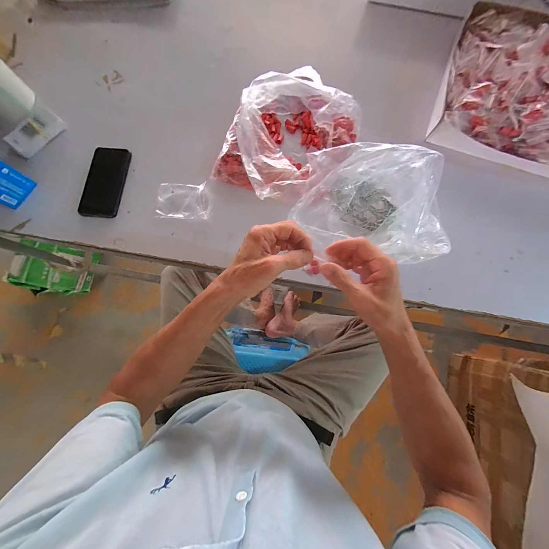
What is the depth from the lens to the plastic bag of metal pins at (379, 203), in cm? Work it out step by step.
Edge pixels: (288, 215), (439, 215)
Actual span across the line of sight ≈ 26.7 cm
Apparent span = 439 - 288 = 151 px
Focal length ≈ 230 px
Distance from the camera = focal length × actual span / apparent span = 230 × 26.7 / 151 = 40.7 cm
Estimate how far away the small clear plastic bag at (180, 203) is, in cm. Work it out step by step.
Edge pixels: (157, 201), (211, 201)
Actual span across the line of sight ≈ 10.9 cm
Apparent span = 211 - 157 = 54 px
Distance from the camera = focal length × actual span / apparent span = 230 × 10.9 / 54 = 46.4 cm
